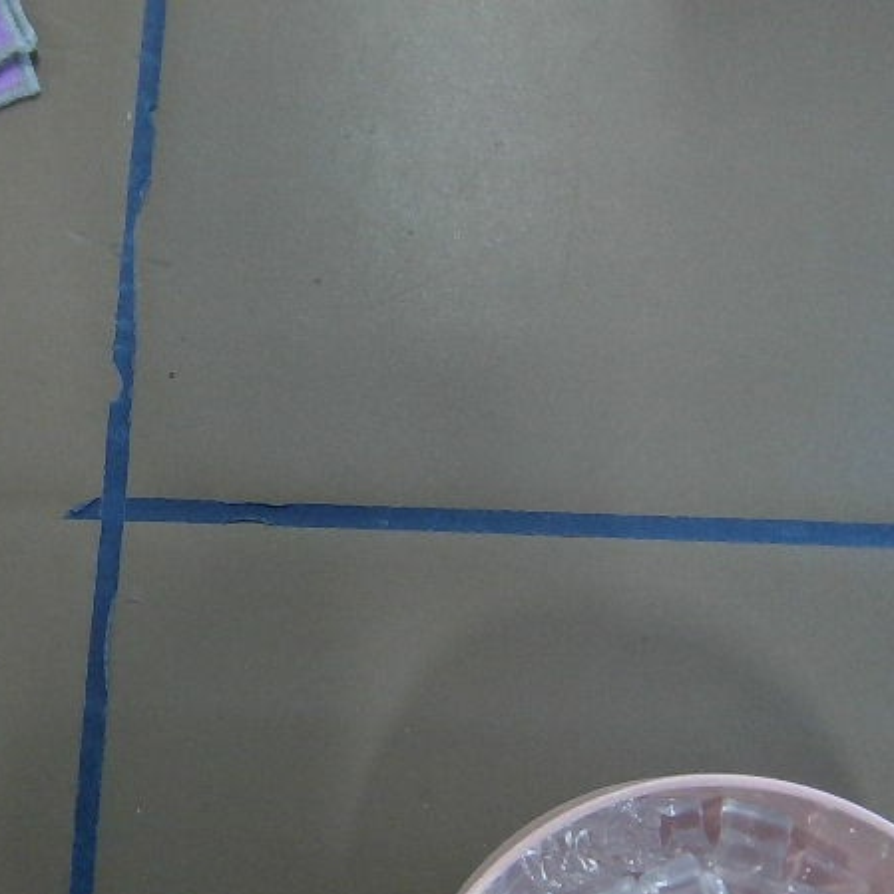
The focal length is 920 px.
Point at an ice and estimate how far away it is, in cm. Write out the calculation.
Pixel: (751, 845)
Edges: (719, 832), (789, 846)
Span in pixels = sqrt((789 - 719)^2 + (846 - 832)^2) = 71 px
Real span ≈ 2.3 cm
Depth = focal length * real span / span in pixels = 920 * 2.3 / 71 = 29.8 cm
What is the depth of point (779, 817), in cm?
31.3
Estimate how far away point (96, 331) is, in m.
0.397
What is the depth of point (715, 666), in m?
0.374
